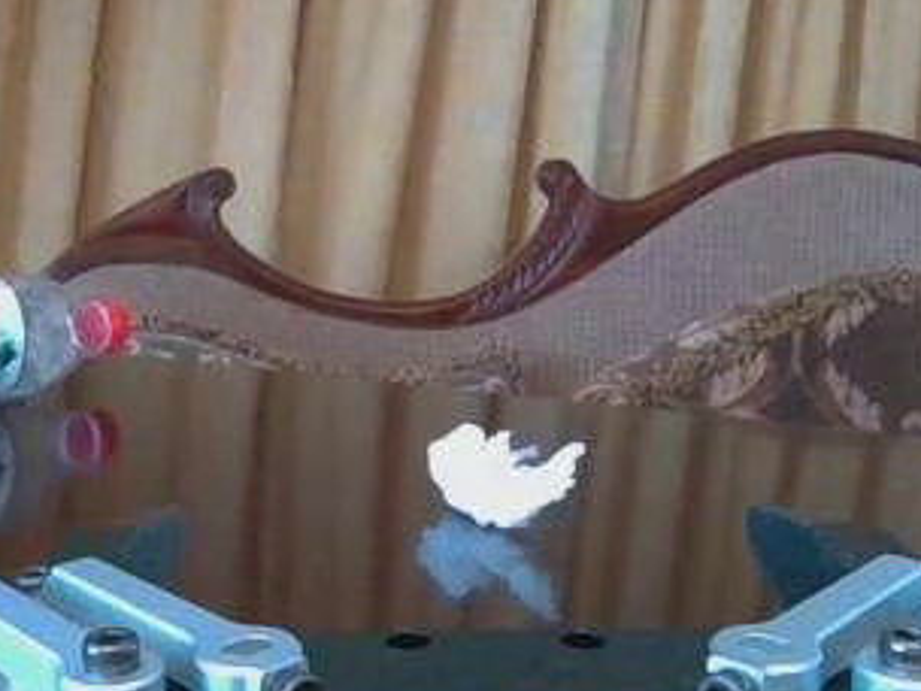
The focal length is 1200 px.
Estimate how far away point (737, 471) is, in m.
0.63
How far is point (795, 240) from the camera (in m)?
1.93
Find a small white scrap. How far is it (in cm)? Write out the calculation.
Position in the image: (495, 480)
Endpoints: (428, 466), (568, 490)
Apparent span = √((568 − 428)² + (490 − 466)²) = 142 px
True span ≈ 6.2 cm
Distance = focal length × true span ÷ apparent span = 1200 × 6.2 ÷ 142 = 52.4 cm
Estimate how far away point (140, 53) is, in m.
2.42
